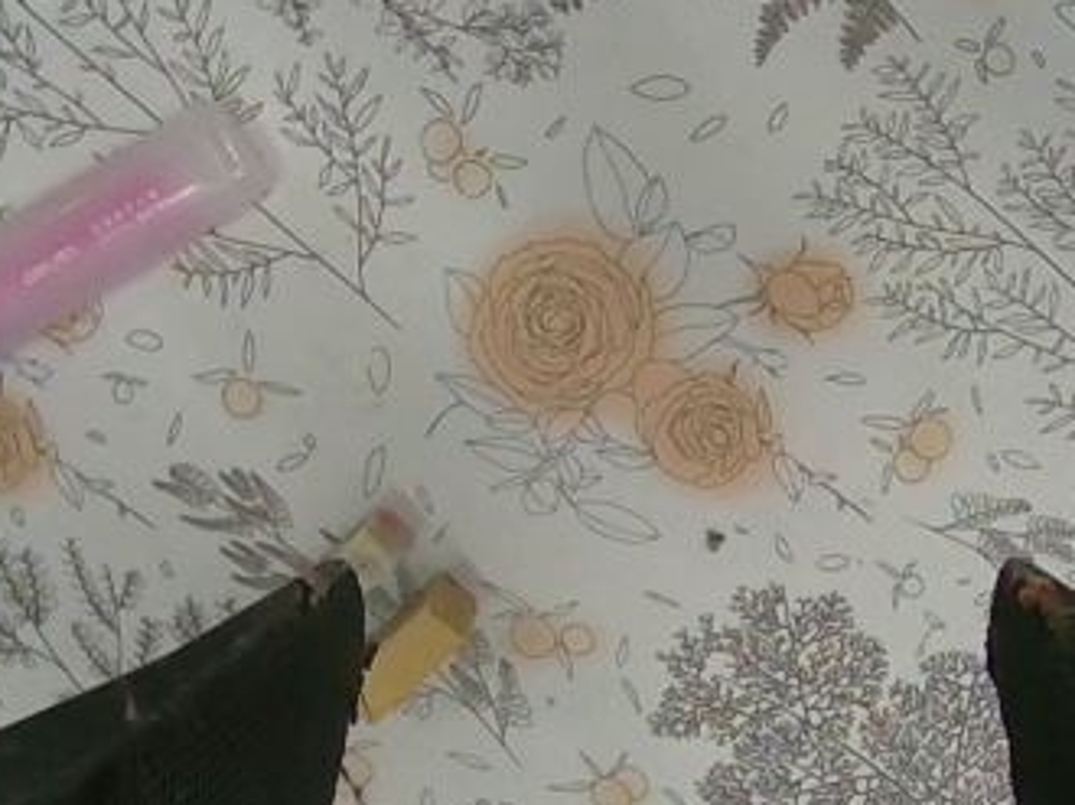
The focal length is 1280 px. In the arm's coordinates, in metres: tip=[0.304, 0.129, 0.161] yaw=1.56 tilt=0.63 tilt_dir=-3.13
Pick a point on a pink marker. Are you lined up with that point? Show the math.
Pink marker: at (102, 229)
Where the gripper would land if it went straight down: (693, 351)
Error right in the picture ~ -0.126 m
Error up in the picture ~ 0.030 m
Picture right, in the arm's axes = (cos(yaw), sin(yaw)) = (cos(1.56), sin(1.56)) = (0.011, 1.000)
Picture up, in the arm's axes = (-sin(yaw), cos(yaw)) = (-1.000, 0.011)
Move = error right * picture right + error up * picture up = -0.126 * (0.011, 1.000) + 0.030 * (-1.000, 0.011) = (-0.031, -0.126) m
Target = tip + move = (0.304, 0.129) + (-0.031, -0.126) = (0.273, 0.003) m
Distance to move = sqrt((-0.031)**2 + (-0.126)**2) = 0.130 m
Lined up (within 0.02 m)? 0.130 >= 0.02, so no
